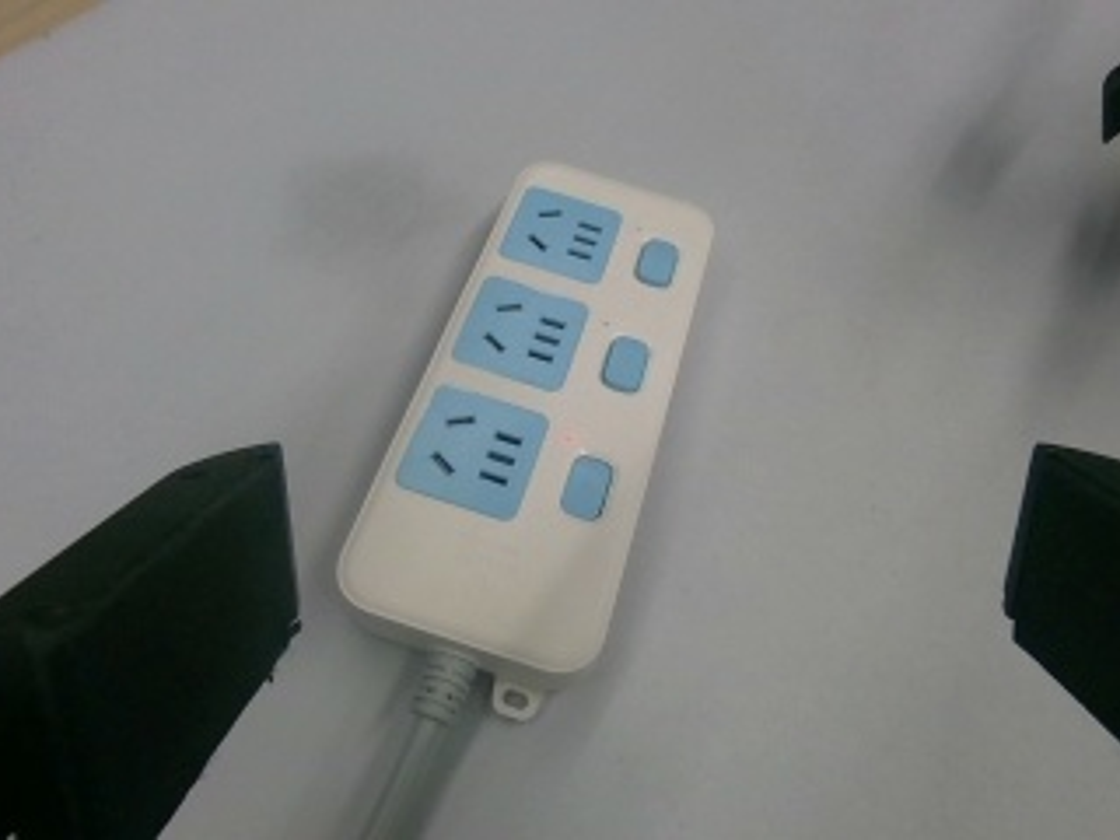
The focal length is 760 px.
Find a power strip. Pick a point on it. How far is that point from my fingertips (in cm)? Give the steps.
Where the fingertips would meet: at (646, 470), depth ≈ 11.4 cm
Power strip: at (530, 421), depth ≈ 21.6 cm
Forward = object depth - fingertip depth = 21.6 - 11.4 = 10.2 cm
Right of the fingertips ≈ -2.4 cm
Down from the fingertips ≈ -0.7 cm
Total distance = √(forward² + right² + down²) = √(10.2² + (-2.4)² + (-0.7)²) = 10.5 cm
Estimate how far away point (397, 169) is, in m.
0.295
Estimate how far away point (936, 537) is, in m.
0.249
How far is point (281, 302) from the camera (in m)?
0.260
